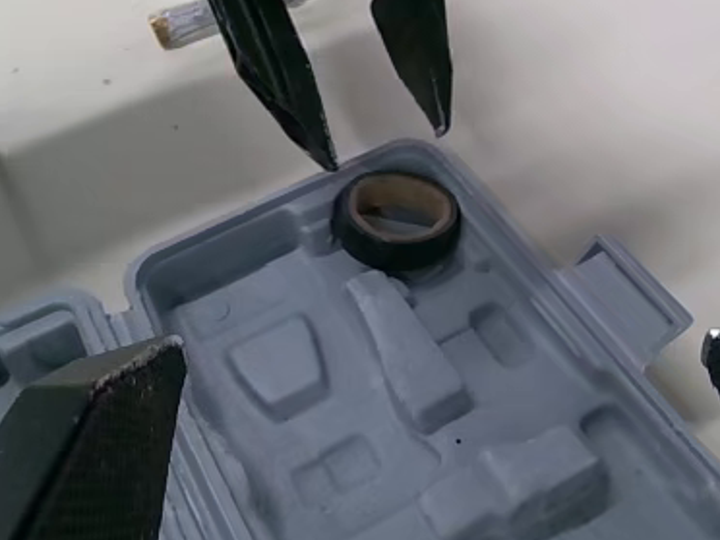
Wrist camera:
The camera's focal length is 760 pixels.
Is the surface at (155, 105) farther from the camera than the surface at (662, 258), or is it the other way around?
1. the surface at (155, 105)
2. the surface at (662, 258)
1
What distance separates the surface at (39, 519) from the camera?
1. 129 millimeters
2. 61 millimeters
2
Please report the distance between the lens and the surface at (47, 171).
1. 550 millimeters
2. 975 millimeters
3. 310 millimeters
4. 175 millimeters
3
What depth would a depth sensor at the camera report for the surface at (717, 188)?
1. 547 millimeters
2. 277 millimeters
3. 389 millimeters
2
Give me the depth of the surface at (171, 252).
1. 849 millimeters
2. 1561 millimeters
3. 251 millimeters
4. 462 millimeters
3
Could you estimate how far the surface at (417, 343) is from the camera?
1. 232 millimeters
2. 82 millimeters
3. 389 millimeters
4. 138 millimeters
1
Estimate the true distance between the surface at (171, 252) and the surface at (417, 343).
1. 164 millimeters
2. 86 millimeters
2
